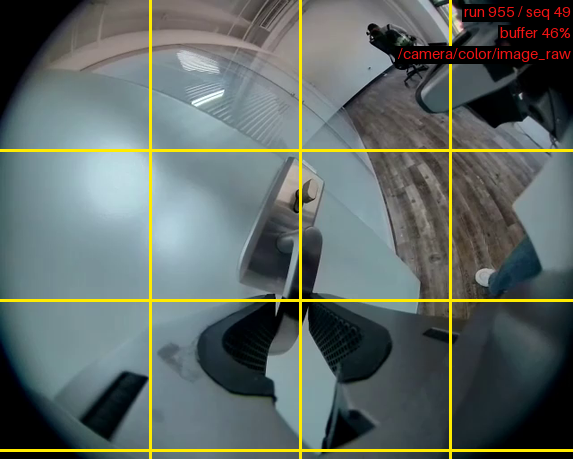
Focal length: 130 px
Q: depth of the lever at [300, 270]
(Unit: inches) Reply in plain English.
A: Close to 3.9 inches.
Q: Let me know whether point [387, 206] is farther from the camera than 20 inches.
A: Yep
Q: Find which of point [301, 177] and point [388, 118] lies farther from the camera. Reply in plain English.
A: The farther one is point [388, 118].
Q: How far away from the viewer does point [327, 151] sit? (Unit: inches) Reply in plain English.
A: About 29.7 inches.
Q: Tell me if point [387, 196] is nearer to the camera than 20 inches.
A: Nope
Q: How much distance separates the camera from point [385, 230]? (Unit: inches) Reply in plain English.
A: Its depth is about 35.7 inches.
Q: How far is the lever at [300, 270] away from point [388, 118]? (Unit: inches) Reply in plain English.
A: I'd say 101.7 inches.
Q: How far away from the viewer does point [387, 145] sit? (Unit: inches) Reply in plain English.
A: It's about 51.2 inches away.
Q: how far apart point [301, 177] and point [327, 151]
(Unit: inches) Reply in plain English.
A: 30.3 inches
